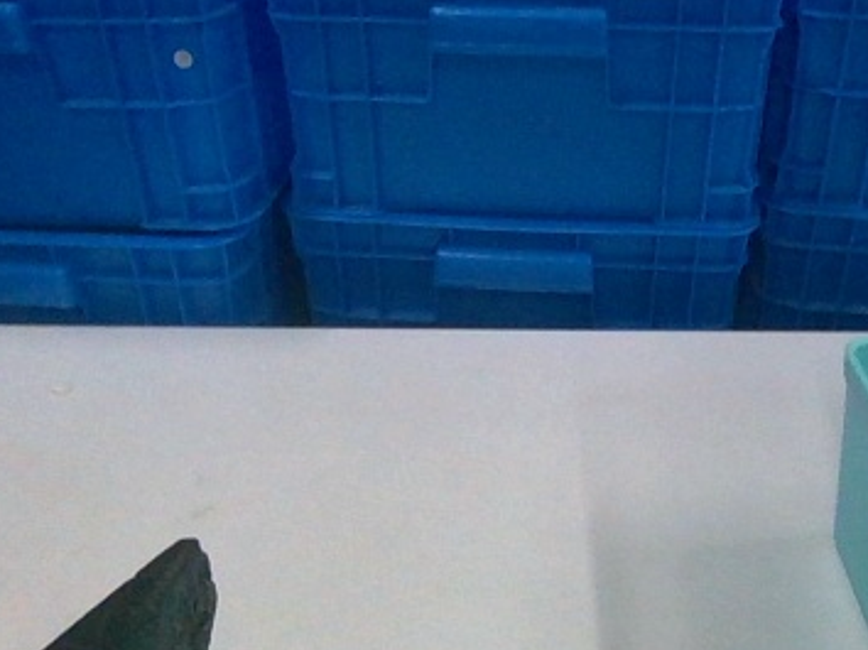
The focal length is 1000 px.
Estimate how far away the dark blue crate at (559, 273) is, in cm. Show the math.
Real size: about 29.3 cm
Edges: (306, 266), (740, 278)
Size in pixels = sqrt((740 - 306)^2 + (278 - 266)^2) = 434 px
Depth = focal length * real size / size in pixels = 1000 * 29.3 / 434 = 67.5 cm
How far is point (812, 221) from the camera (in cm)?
67.7
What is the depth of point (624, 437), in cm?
53.5
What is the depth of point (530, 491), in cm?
49.6
